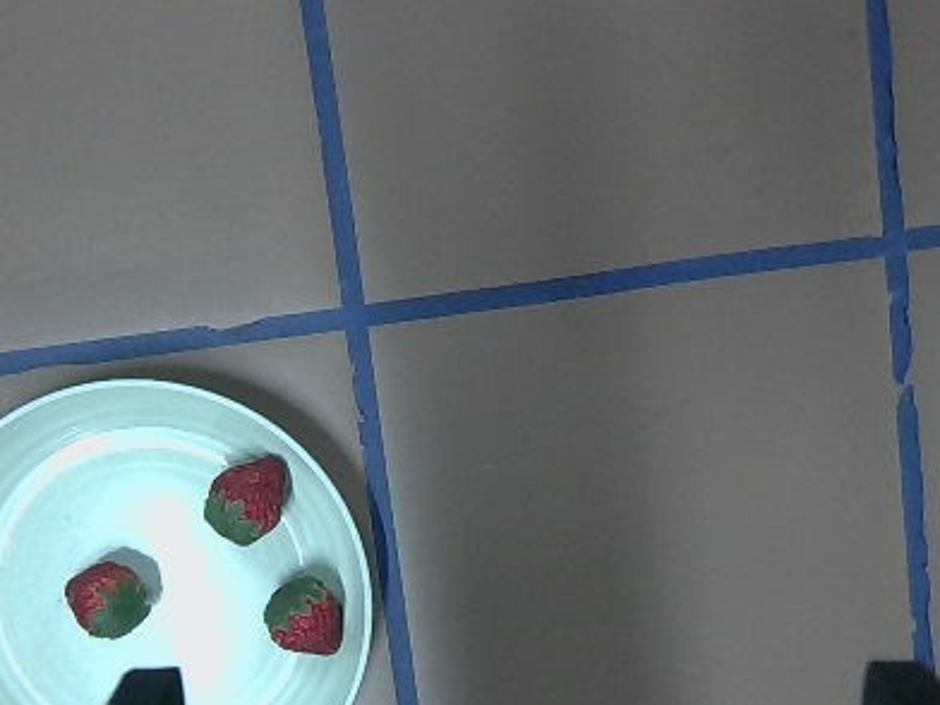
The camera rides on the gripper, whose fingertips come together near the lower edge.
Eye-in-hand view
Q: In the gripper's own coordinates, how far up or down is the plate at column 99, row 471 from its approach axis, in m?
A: In the end effector's frame, the vertical correction needed to align with the plate at column 99, row 471 is 0.048 metres down.
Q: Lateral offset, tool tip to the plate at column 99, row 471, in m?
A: Measured sideways from the fingers, the position of the plate at column 99, row 471 is 0.166 metres left.
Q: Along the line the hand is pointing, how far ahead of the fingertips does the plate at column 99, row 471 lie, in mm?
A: Depth-wise, along the approach, the plate at column 99, row 471 lies in front of the fingers by 317 millimetres.
